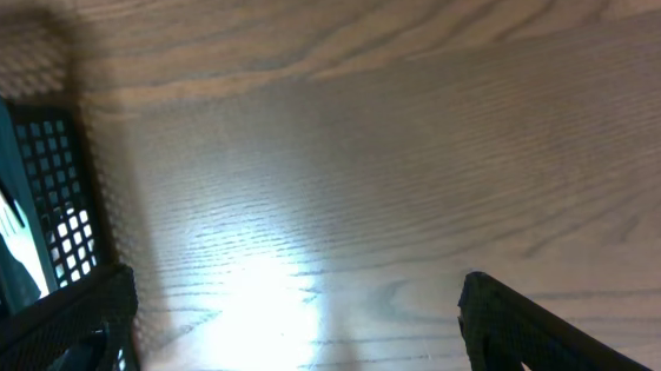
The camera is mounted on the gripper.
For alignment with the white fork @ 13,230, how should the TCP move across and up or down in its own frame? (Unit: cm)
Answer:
Left by 23.3 centimetres / down by 11.4 centimetres.
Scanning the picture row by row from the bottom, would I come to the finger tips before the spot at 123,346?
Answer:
No.
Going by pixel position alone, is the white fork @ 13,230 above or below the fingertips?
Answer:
Above.
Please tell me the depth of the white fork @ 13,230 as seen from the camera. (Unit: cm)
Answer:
~31.3 centimetres.
